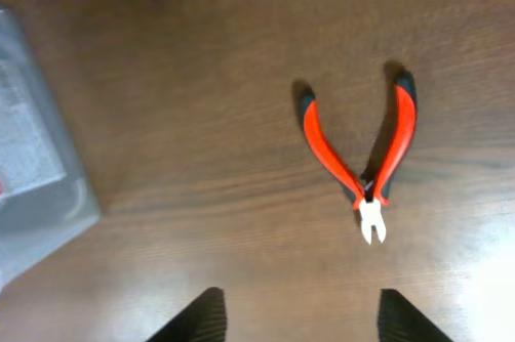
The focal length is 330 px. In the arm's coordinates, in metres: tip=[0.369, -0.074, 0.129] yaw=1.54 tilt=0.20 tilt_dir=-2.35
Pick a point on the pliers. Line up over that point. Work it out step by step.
Pliers: at (368, 198)
Where the gripper would land: (332, 176)
Gap right in the picture: about 0.024 m
Gap up in the picture: about -0.011 m
Picture right, in the arm's axes = (cos(yaw), sin(yaw)) = (cos(1.54), sin(1.54)) = (0.031, 1.000)
Picture up, in the arm's axes = (-sin(yaw), cos(yaw)) = (-1.000, 0.031)
Move = gap right * picture right + gap up * picture up = 0.024 * (0.031, 1.000) + (-0.011) * (-1.000, 0.031) = (0.012, 0.024) m
Target = tip + move = (0.369, -0.074) + (0.012, 0.024) = (0.381, -0.050) m
Distance to move = sqrt(0.012^2 + 0.024^2) = 0.027 m
Lined up to begin with (within 0.02 m)? 0.027 >= 0.02, so no
